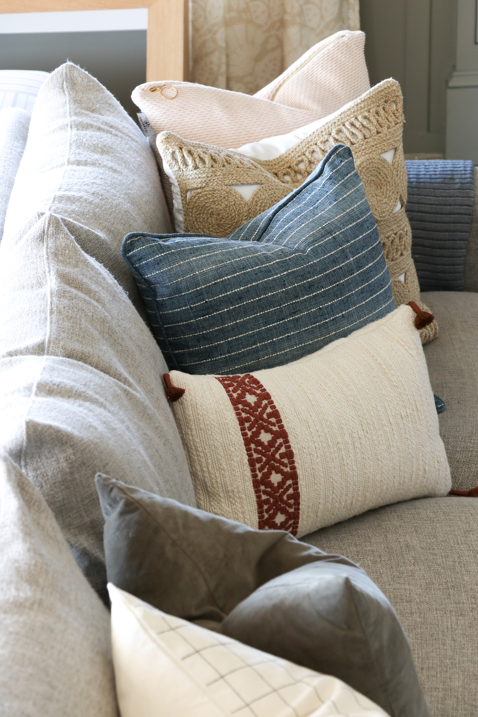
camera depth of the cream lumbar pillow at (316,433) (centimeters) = 152.9
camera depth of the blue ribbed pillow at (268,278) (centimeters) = 162.0
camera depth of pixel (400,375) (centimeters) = 162.9
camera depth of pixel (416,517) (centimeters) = 159.4
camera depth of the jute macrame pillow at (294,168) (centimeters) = 197.9
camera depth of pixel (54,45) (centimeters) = 277.6
